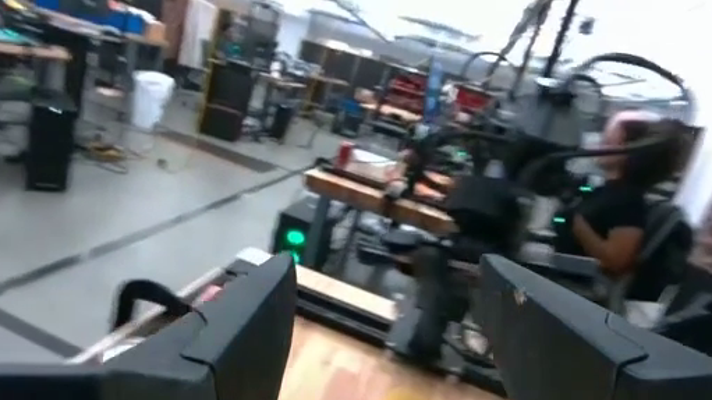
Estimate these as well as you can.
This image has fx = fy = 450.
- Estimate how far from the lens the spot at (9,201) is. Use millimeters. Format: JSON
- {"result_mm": 2761}
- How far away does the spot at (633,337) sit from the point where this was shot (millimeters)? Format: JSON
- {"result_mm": 67}
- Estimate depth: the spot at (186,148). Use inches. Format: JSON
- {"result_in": 201.3}
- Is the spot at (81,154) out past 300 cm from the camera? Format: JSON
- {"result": true}
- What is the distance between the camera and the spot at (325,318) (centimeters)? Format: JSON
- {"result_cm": 77.8}
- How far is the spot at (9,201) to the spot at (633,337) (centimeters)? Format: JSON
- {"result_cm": 348.1}
